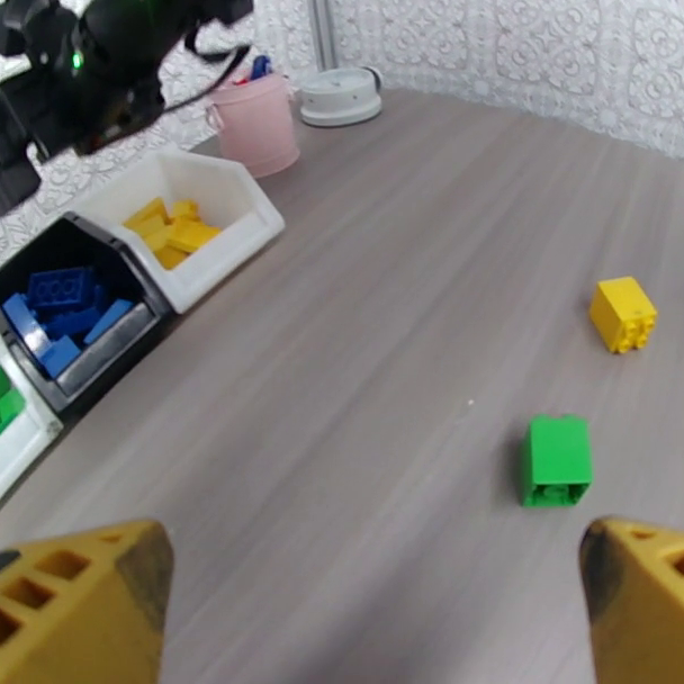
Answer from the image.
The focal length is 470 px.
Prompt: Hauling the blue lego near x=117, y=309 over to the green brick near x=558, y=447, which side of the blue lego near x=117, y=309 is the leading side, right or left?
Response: right

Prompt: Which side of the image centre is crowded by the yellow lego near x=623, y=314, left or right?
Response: right

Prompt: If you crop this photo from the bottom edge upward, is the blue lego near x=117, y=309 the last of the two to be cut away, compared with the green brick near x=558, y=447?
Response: yes

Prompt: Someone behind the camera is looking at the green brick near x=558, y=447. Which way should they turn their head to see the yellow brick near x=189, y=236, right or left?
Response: left

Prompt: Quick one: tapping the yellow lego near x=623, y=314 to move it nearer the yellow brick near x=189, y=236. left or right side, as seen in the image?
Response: right

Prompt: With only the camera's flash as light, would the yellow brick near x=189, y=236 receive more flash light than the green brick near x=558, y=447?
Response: no

